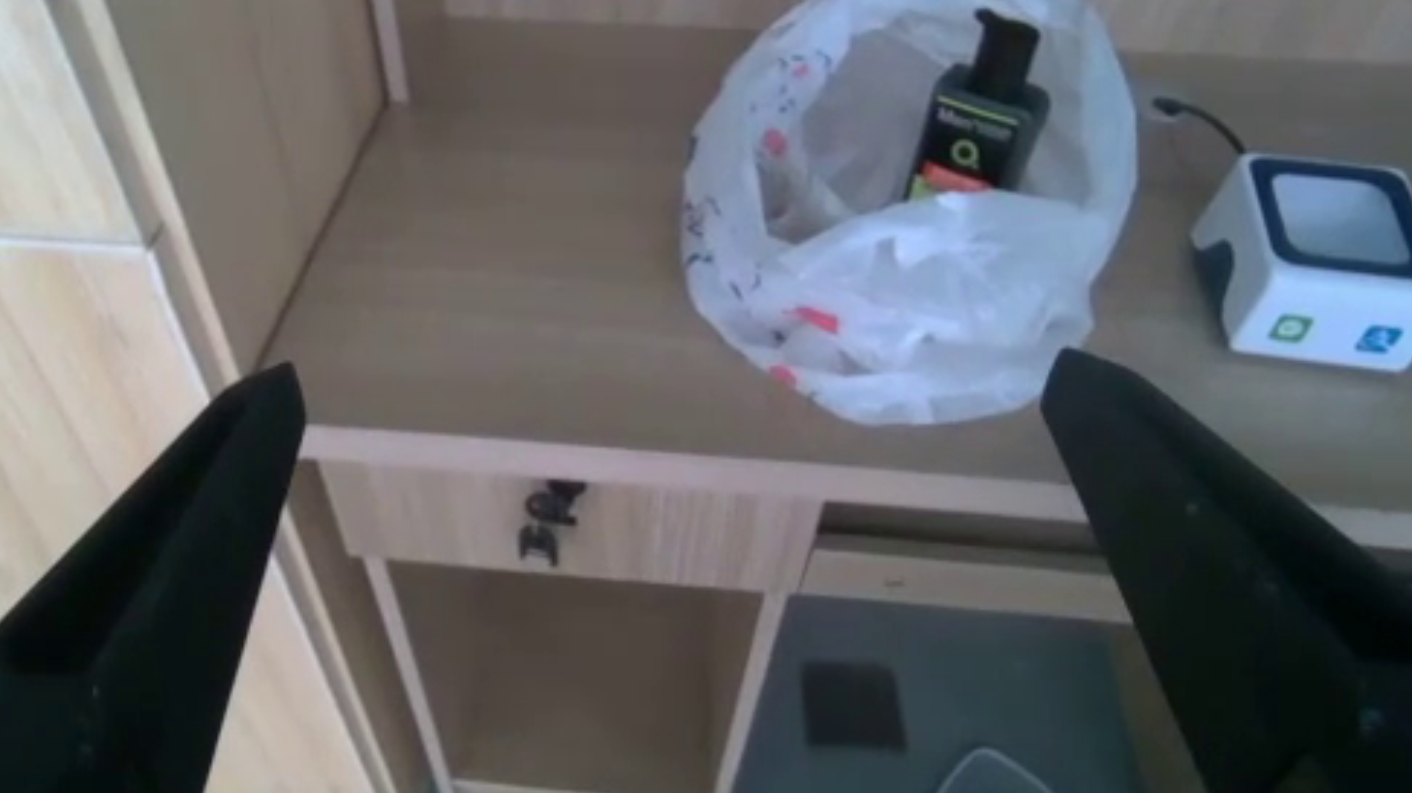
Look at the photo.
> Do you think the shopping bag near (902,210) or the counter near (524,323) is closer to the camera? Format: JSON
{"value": "shopping bag"}
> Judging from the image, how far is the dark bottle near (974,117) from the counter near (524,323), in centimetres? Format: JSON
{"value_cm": 28.5}
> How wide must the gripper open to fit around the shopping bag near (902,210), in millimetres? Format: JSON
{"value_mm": 259}
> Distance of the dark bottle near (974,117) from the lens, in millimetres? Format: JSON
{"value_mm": 548}
